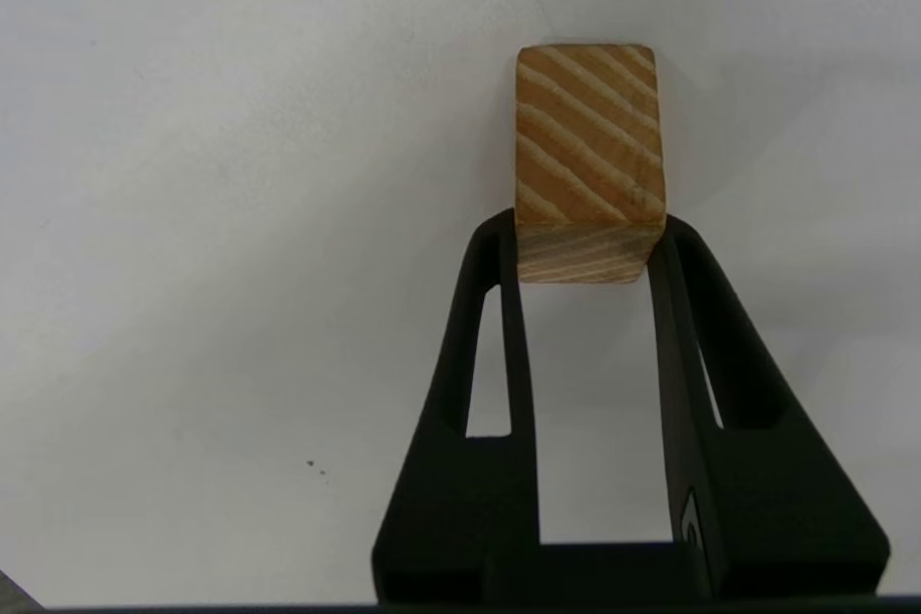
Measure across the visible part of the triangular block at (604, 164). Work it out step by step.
Real size ≈ 2.4 cm
Opposite edges: (515, 164), (663, 164)
Size in the image = 663 - 515 = 148 px
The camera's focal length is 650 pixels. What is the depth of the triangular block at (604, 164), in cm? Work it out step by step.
Distance from the camera = focal length · real size / size in the image = 650 · 2.4 / 148 = 10.5 cm
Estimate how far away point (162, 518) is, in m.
0.199
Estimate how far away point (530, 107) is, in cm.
10.9
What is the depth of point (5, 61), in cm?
14.1
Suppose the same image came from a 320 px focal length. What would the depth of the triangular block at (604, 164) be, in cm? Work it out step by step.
Distance from the camera = focal length · real size / size in the image = 320 · 2.4 / 148 = 5.2 cm
